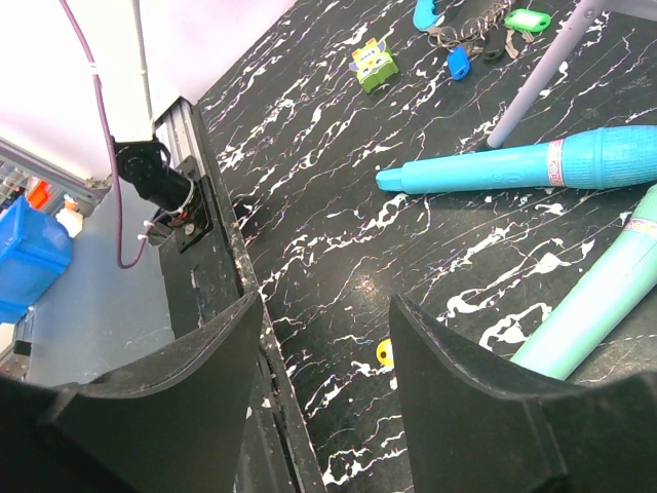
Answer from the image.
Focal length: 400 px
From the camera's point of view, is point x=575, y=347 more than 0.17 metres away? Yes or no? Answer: yes
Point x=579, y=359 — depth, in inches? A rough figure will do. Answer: From where the picture was taken, point x=579, y=359 is about 10 inches away.
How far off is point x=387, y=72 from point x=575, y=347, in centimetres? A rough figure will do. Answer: Between point x=575, y=347 and point x=387, y=72, the distance is 39 centimetres.
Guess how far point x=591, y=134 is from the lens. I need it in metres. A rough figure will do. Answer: From the viewpoint of this photo, point x=591, y=134 is 0.29 metres away.
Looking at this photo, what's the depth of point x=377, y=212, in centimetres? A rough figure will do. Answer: From where the picture was taken, point x=377, y=212 is about 43 centimetres away.
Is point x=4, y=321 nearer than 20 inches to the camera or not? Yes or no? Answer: no
